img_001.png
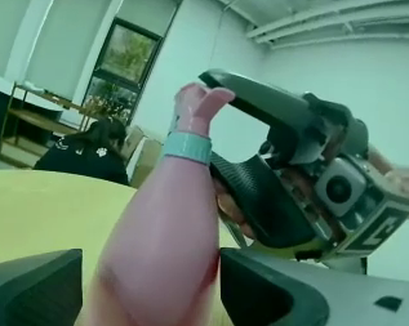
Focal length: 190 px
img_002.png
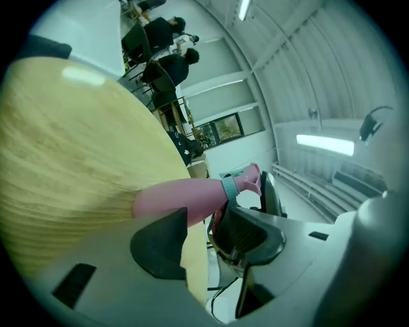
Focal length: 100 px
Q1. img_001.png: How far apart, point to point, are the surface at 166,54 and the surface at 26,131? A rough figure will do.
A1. approx. 188 centimeters

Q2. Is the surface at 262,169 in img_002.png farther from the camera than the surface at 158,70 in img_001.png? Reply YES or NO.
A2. YES

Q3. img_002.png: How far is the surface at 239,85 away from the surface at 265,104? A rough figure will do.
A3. approx. 90 centimeters

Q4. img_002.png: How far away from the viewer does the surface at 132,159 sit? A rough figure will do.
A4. approx. 14 centimeters

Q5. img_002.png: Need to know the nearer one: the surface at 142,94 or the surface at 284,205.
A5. the surface at 142,94

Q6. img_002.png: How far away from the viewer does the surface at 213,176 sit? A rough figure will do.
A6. approx. 274 centimeters

